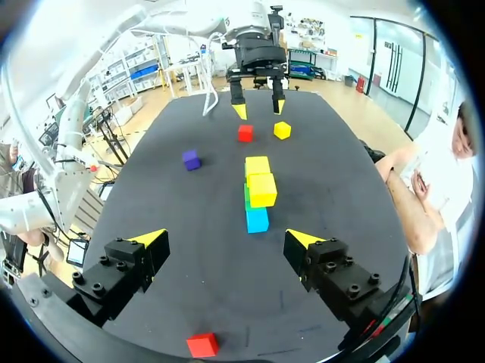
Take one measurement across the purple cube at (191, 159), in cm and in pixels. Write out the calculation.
True span ≈ 4.2 cm
Opposite edges: (188, 150), (195, 169)
Span in pixels = √((195 − 188)² + (169 − 150)²) = 20 px
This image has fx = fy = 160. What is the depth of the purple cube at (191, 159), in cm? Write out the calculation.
Distance from the camera = focal length × true span / span in pixels = 160 × 4.2 / 20 = 33.6 cm
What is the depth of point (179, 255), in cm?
21.8
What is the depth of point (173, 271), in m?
0.202
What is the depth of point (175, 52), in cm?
295.2
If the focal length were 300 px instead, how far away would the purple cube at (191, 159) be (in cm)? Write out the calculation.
Distance from the camera = focal length × true span / span in pixels = 300 × 4.2 / 20 = 63.0 cm
